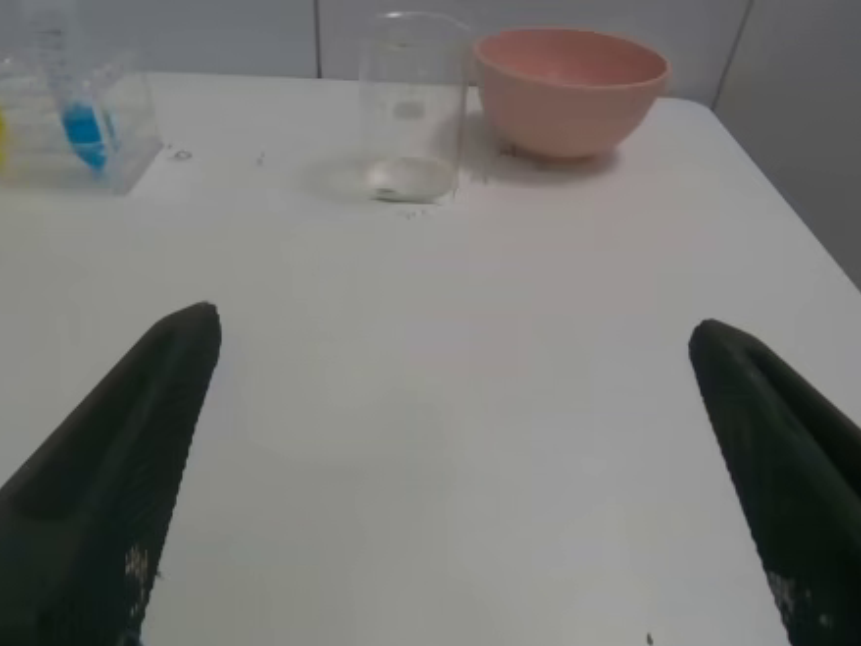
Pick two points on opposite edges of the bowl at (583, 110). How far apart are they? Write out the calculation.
Actual size ≈ 12.8 cm
Edge pixels: (481, 93), (661, 93)
Apparent size = 661 − 481 = 180 px
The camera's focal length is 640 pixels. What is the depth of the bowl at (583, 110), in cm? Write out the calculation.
Distance = focal length × actual size / apparent size = 640 × 12.8 / 180 = 45.5 cm
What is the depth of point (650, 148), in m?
0.540
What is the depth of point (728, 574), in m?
0.241
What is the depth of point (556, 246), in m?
0.414
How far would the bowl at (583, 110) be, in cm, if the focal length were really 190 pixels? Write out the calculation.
Distance = focal length × actual size / apparent size = 190 × 12.8 / 180 = 13.5 cm
